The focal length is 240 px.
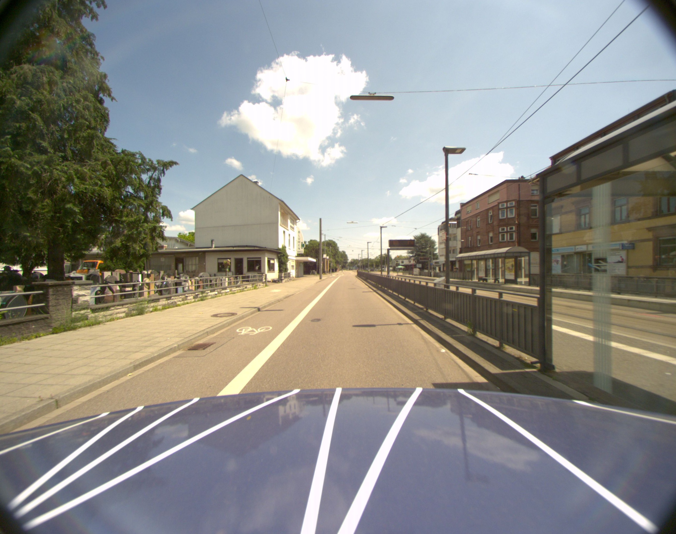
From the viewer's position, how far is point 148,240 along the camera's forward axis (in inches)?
410

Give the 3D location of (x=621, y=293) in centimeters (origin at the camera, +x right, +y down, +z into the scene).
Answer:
(1417, 121, 1194)

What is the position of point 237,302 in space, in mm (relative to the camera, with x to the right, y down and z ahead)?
(-4784, 1566, 11181)

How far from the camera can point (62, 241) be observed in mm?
8809

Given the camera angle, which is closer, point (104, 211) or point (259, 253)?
point (104, 211)

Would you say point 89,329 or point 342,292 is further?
point 342,292

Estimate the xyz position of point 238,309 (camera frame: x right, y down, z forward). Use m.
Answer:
(-4.02, 1.60, 9.49)

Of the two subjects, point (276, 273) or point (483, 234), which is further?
point (483, 234)

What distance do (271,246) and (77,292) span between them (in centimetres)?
2472

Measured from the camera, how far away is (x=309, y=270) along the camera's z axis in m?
58.9

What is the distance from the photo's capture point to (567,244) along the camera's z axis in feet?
82.8

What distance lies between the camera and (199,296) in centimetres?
1044

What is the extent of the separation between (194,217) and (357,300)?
3054 centimetres

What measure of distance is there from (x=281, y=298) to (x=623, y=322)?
13.5m

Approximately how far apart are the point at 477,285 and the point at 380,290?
34.6ft

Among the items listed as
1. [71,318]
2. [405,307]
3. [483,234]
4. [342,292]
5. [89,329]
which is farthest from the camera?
[483,234]

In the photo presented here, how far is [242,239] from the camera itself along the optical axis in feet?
102

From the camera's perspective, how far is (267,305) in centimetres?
1072

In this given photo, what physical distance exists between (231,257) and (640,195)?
27.3 meters

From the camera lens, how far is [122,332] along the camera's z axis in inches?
237

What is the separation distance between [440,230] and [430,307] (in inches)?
2103

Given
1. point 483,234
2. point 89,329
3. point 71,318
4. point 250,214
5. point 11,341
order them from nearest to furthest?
point 11,341, point 71,318, point 89,329, point 250,214, point 483,234

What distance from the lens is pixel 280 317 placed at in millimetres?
8360
